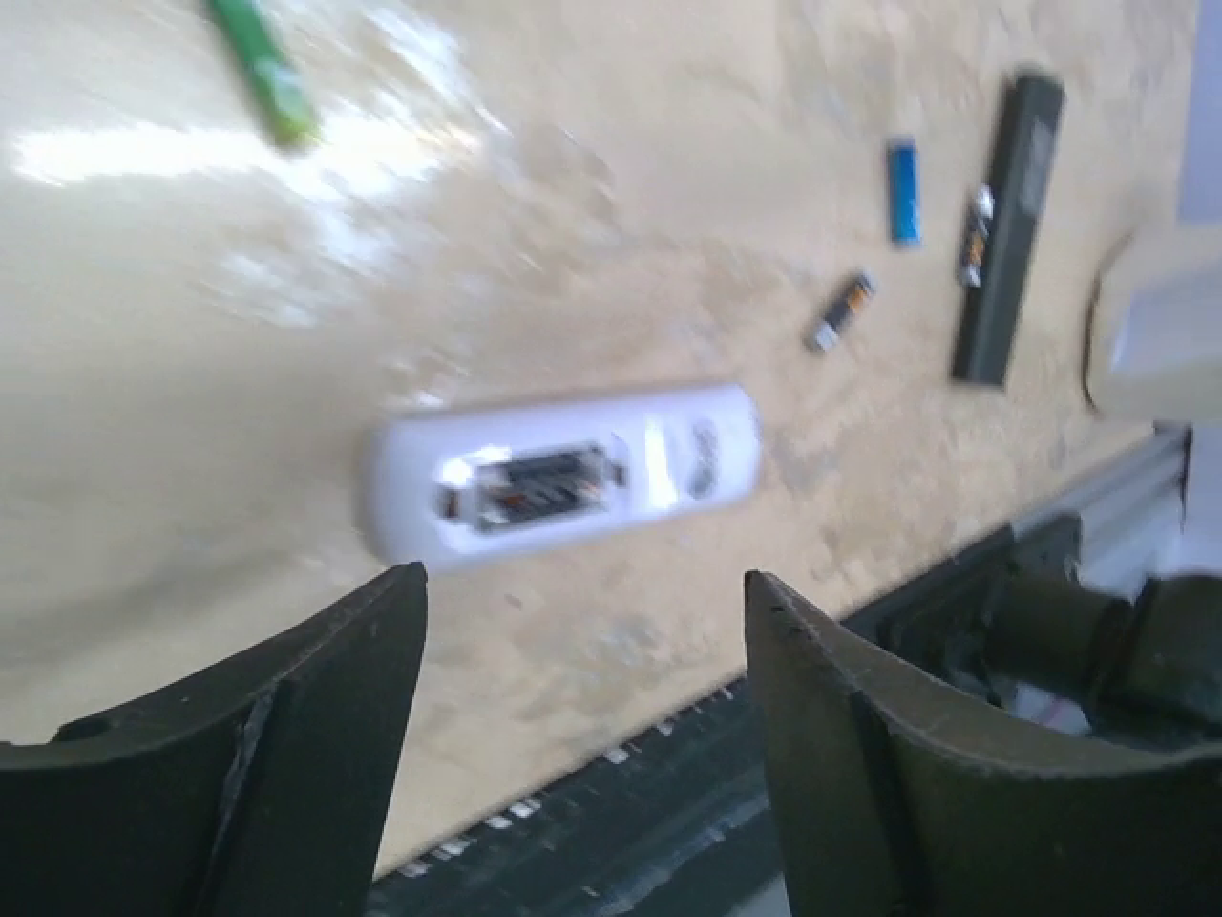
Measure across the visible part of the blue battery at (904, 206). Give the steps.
Real size: about 4.3 cm
Edge pixels: (900, 140), (907, 245)
Apparent size = sqrt((907 - 900)^2 + (245 - 140)^2) = 105 px
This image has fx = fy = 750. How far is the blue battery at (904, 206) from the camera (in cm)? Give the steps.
Distance = focal length * real size / apparent size = 750 * 4.3 / 105 = 30.7 cm
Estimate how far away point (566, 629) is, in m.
0.261
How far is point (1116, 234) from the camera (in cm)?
46.1
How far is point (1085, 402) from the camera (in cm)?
47.7
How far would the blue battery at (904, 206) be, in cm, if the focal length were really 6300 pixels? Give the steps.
Distance = focal length * real size / apparent size = 6300 * 4.3 / 105 = 258.0 cm
